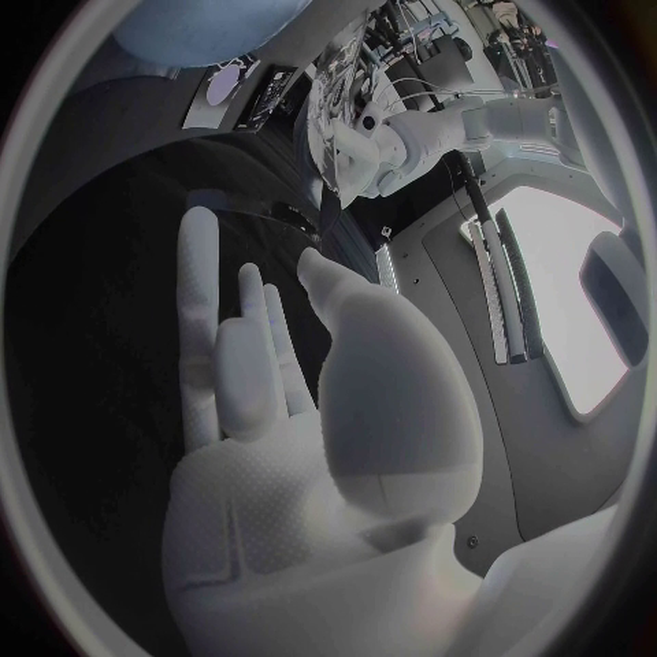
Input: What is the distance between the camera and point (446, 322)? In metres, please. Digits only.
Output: 1.47
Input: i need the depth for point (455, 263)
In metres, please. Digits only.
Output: 1.69
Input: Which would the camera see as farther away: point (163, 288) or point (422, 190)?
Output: point (422, 190)
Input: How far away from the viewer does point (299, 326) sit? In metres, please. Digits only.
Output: 0.86
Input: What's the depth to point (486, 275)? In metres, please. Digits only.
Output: 0.40
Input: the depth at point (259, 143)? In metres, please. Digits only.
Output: 1.29
